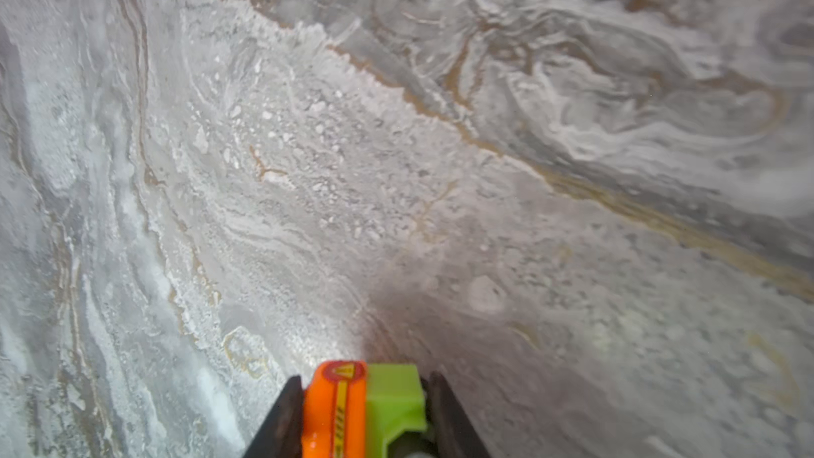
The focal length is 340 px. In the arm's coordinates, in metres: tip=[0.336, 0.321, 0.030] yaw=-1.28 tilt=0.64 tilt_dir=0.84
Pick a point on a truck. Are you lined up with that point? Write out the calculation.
Truck: at (364, 428)
Spot straight below the gripper: (363, 396)
Gap right in the image ≈ 0.005 m
Gap up in the image ≈ 0.000 m
Image right, in the arm's axes = (cos(yaw), sin(yaw)) = (cos(-1.28), sin(-1.28)) = (0.287, -0.958)
Image up, in the arm's axes = (-sin(yaw), cos(yaw)) = (0.958, 0.287)
Move = gap right × image right + gap up × image up = 0.005 × (0.287, -0.958) + 0.000 × (0.958, 0.287) = (0.001, -0.005) m
Goal = tip + move = (0.336, 0.321) + (0.001, -0.005) = (0.337, 0.316) m
Length of the move = √(0.001² + (-0.005)²) = 0.005 m
Lined up (within 0.02 m)? 0.005 < 0.02, so yes
